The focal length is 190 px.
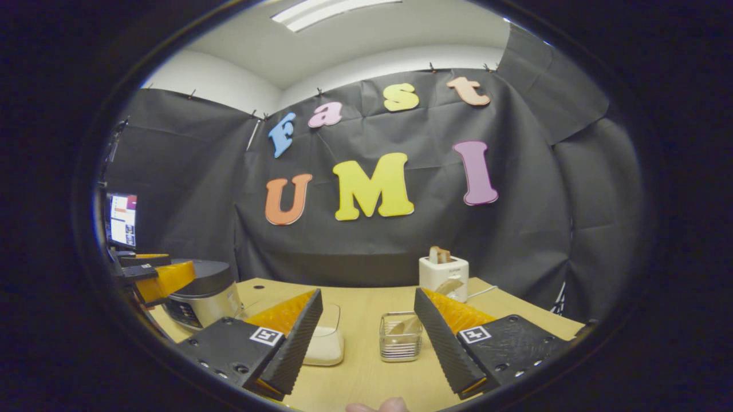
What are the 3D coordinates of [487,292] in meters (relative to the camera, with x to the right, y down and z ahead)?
(0.448, 0.288, 0.539)

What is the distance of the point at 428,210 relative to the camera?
0.731 m

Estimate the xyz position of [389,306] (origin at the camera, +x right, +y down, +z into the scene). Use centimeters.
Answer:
(8.1, 32.1, 57.2)

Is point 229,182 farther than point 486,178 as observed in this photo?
Yes

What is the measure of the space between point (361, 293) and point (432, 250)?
34.8 centimetres

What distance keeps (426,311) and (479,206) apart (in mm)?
712

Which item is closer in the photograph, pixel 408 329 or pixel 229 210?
pixel 408 329

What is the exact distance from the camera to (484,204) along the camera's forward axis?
2.151ft

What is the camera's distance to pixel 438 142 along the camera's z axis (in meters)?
0.732

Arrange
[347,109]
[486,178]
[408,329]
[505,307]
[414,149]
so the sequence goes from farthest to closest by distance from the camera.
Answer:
[347,109] → [414,149] → [486,178] → [505,307] → [408,329]

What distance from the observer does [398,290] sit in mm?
738

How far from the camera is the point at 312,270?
886mm

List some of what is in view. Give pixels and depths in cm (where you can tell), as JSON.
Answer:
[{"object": "rice box", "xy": [327, 340], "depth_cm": 26.3}, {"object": "chopstick holder", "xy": [401, 337], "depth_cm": 26.5}, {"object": "toaster", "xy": [444, 274], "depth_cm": 49.2}, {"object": "rice cooker", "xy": [203, 292]}]

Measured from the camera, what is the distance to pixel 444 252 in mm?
606

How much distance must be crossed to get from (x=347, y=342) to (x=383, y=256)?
1.530ft

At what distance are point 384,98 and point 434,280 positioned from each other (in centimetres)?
106.0

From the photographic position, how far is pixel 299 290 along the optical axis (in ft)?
2.555

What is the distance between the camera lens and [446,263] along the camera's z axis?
0.547m
